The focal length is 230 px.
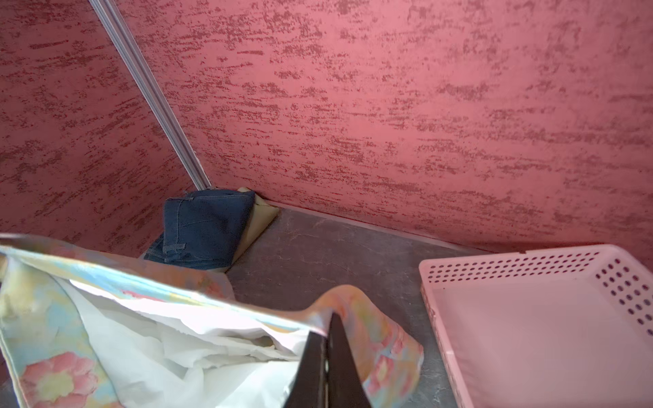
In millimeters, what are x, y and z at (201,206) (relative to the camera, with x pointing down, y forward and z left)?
(16, 608, 321)

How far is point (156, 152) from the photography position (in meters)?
0.68

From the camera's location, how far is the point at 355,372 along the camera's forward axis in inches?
2.59

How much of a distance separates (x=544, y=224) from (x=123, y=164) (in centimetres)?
97.6

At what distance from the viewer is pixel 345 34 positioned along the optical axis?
1.207 feet

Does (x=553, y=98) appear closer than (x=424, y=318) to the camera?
Yes

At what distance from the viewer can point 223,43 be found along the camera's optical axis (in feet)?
1.52

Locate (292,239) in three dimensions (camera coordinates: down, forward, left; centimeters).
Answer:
(9.8, 60.0, 7.9)

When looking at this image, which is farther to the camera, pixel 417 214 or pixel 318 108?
pixel 417 214

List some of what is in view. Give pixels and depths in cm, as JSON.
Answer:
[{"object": "pink basket", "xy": [512, 262], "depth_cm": 41.4}]

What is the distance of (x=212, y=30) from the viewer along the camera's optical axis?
0.46m

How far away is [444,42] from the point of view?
0.33 meters

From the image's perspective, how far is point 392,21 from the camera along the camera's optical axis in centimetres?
33.4

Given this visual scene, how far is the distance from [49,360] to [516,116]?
57.6 cm

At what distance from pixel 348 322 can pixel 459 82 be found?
385 millimetres

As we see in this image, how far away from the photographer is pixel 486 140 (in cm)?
38.3

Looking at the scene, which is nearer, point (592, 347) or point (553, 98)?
point (553, 98)

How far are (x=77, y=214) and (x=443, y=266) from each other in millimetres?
814
